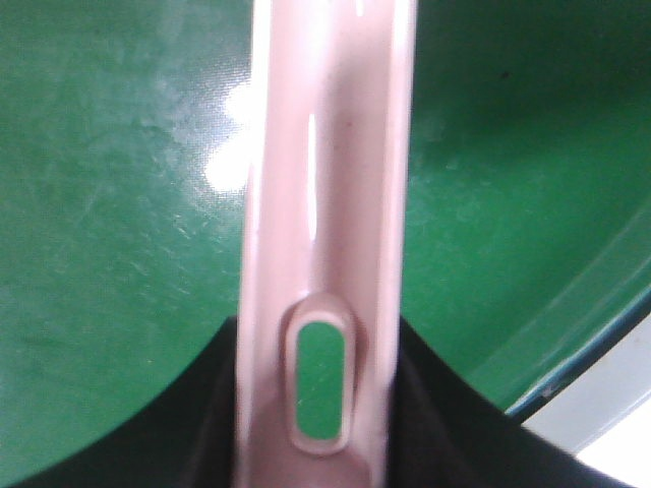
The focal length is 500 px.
Depth of the spot at (x=510, y=139) from the viewer? 191 mm
which one is more distant the spot at (x=63, y=19) or the spot at (x=102, y=430) the spot at (x=102, y=430)
What's the depth to the spot at (x=501, y=117)? 188 mm
need distance the spot at (x=580, y=104) to the spot at (x=501, y=117) 27 mm
I'd like the distance from the camera to the spot at (x=545, y=316). 221 mm
Figure out whether the spot at (x=412, y=217) or the spot at (x=580, y=104) is nearer the camera. the spot at (x=580, y=104)
